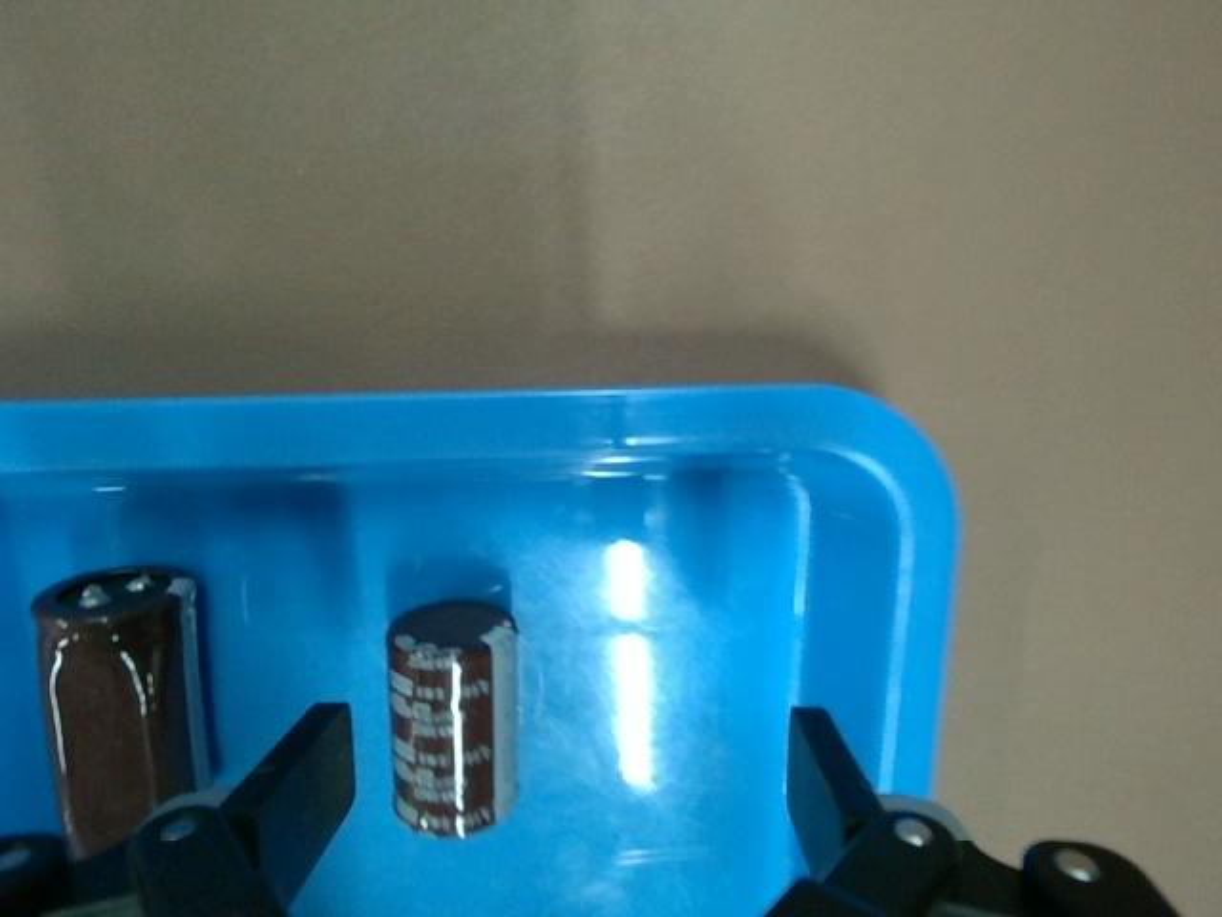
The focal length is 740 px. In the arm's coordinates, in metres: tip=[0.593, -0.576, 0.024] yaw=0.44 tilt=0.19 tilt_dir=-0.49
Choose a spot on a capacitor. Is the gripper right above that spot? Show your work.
Capacitor: at (455, 717)
Spot straight below the gripper: (564, 679)
Gap right in the picture: about -0.025 m
Gap up in the picture: about 0.008 m (measured in the arm's xy plane; from this camera angle, the point appears below the landing spot)
Picture right, in the arm's axes = (cos(yaw), sin(yaw)) = (cos(0.44), sin(0.44)) = (0.905, 0.426)
Picture up, in the arm's axes = (-sin(yaw), cos(yaw)) = (-0.426, 0.905)
Move = gap right * picture right + gap up * picture up = -0.025 * (0.905, 0.426) + 0.008 * (-0.426, 0.905) = (-0.026, -0.003) m
Target = tip + move = (0.593, -0.576) + (-0.026, -0.003) = (0.567, -0.579) m
Length of the move = sqrt((-0.026)^2 + (-0.003)^2) = 0.026 m
Lined up (within 0.02 m)? 0.026 >= 0.02, so no
